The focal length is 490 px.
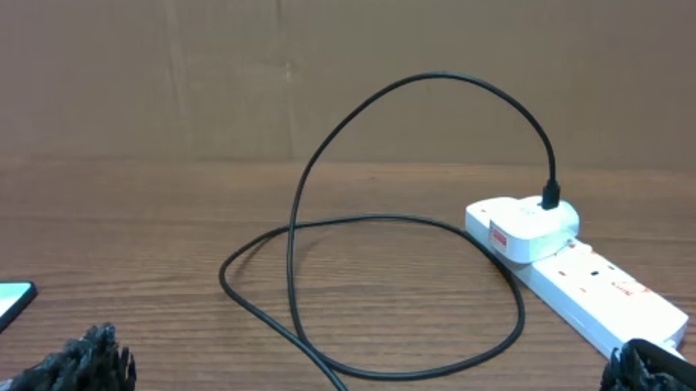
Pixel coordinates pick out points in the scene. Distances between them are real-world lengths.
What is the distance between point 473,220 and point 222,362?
0.817ft

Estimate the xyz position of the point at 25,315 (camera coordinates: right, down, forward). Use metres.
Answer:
(-0.253, 0.095, 0.404)

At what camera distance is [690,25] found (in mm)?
515

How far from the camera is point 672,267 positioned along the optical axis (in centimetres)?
40.7

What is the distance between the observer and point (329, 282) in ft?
1.381

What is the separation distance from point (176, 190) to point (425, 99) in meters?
0.318

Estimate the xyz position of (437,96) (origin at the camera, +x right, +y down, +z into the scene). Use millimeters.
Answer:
(111, -122, 596)

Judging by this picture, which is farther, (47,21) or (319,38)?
(47,21)

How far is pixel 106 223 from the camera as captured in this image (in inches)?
20.90

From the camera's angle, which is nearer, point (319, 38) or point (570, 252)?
point (570, 252)

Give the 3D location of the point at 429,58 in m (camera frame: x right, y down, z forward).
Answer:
(0.098, -0.163, 0.577)

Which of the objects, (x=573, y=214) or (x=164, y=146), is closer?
(x=573, y=214)

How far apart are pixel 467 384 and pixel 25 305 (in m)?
0.351

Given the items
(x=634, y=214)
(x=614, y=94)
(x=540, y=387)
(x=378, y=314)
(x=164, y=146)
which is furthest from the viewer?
(x=164, y=146)

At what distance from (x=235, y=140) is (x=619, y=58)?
1.587ft

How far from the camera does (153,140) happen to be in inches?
26.79

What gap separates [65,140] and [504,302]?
62.5 cm

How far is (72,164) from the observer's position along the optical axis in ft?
2.242

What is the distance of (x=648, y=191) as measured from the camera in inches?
20.85

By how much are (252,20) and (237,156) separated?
180 mm

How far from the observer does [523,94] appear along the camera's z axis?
578mm

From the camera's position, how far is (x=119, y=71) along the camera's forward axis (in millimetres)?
646

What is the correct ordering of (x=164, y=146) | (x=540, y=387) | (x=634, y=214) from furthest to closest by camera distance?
(x=164, y=146)
(x=634, y=214)
(x=540, y=387)
